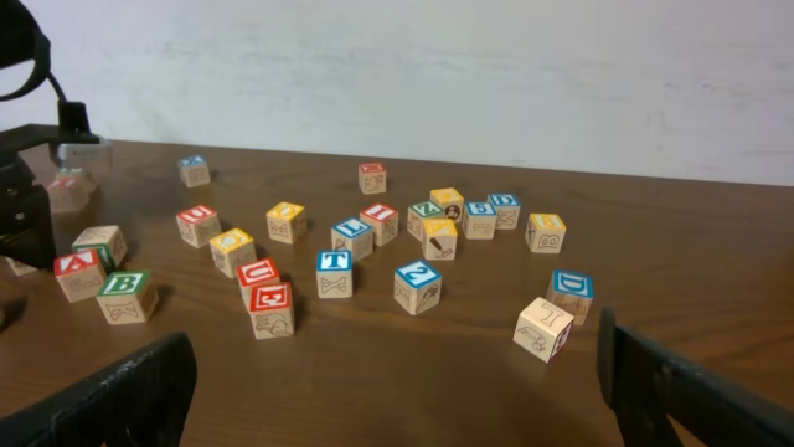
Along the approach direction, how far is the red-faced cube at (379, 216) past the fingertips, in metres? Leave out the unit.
0.308
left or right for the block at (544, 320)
right
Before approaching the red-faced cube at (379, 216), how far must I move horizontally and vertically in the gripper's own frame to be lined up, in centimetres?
left by 1.7, down by 9.6
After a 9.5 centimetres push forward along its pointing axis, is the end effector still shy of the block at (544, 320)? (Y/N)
Y
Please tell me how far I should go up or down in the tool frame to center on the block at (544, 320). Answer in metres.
down by 0.120
